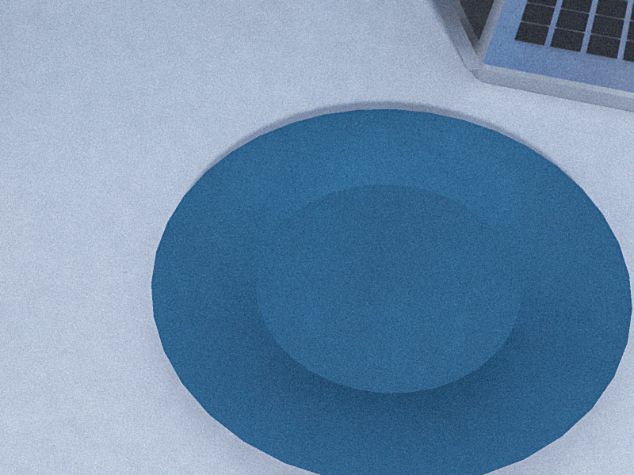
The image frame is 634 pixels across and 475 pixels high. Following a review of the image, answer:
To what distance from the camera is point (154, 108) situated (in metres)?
0.446

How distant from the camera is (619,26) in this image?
0.464 m

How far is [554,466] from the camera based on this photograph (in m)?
0.310

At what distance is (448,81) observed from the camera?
0.456 metres

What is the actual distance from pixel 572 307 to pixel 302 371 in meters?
0.112

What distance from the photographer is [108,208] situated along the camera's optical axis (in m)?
0.400

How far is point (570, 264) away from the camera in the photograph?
0.358m

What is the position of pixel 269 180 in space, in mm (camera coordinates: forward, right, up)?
(395, -22, 27)

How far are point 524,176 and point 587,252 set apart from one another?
0.050 meters

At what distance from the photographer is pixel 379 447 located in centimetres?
30.3

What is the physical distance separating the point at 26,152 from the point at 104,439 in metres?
0.172

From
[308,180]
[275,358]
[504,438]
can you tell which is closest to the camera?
[504,438]

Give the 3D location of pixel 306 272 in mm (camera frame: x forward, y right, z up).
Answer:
(367, -5, -15)

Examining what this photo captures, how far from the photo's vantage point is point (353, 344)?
34.2 cm

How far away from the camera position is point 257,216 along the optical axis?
0.384 meters

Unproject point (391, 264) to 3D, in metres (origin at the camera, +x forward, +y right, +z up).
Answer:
(0.369, 0.032, -0.012)

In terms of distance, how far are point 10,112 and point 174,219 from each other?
135 millimetres

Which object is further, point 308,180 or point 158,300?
point 308,180

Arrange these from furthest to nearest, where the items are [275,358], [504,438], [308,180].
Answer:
[308,180] > [275,358] > [504,438]

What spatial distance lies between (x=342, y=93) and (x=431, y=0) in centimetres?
10.1

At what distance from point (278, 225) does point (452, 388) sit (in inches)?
4.36

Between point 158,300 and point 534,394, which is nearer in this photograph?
point 534,394

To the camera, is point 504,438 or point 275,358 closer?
point 504,438
